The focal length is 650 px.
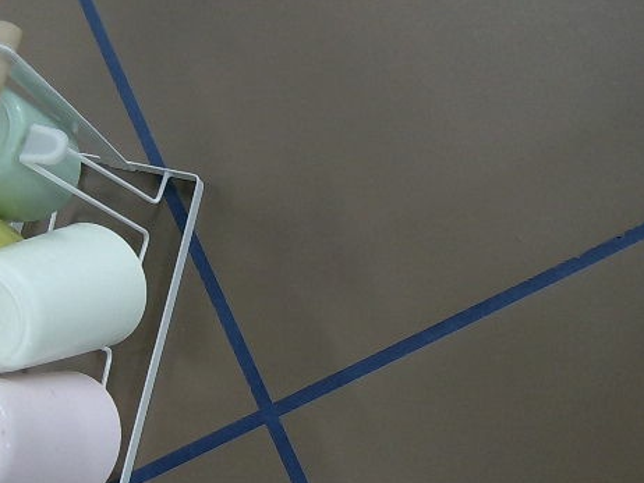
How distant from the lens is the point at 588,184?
1.496 feet

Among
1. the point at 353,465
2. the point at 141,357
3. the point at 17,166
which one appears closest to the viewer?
the point at 17,166

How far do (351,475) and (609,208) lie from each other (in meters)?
0.252

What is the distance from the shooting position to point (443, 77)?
19.01 inches

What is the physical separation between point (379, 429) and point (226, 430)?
0.340 feet

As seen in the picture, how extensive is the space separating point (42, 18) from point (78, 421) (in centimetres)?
34.9

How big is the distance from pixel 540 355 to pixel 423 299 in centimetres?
8.4

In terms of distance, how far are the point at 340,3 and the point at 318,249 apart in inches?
7.63

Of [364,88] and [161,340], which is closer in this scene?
[161,340]

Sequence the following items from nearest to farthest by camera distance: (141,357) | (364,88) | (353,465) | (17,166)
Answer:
1. (17,166)
2. (353,465)
3. (141,357)
4. (364,88)

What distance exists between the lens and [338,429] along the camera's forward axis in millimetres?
429

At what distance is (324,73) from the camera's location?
1.612ft

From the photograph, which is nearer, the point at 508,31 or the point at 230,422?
the point at 230,422

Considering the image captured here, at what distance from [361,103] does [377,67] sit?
0.100 feet

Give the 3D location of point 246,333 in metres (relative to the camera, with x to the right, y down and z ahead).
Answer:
(-0.053, 0.064, 0.449)

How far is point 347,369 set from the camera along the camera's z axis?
0.438 m

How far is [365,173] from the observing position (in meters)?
0.470

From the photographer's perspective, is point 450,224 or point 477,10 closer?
point 450,224

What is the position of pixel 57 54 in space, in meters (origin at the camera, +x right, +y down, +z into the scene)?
(-0.209, -0.148, 0.513)

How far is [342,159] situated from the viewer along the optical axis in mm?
474

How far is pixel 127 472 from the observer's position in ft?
1.407

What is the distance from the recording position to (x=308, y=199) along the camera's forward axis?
469mm

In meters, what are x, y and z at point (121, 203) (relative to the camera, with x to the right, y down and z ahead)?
(-0.148, -0.028, 0.477)
